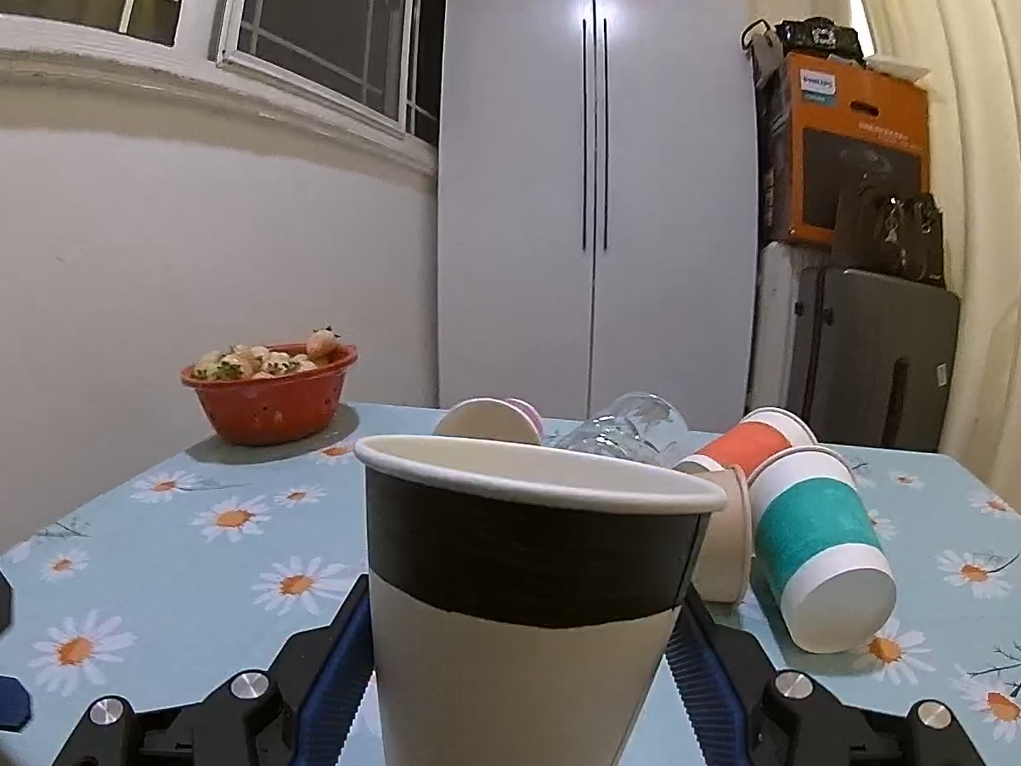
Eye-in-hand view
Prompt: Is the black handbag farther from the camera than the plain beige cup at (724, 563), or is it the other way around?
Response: the black handbag

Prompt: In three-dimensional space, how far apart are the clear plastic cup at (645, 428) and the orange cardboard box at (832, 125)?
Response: about 128.6 cm

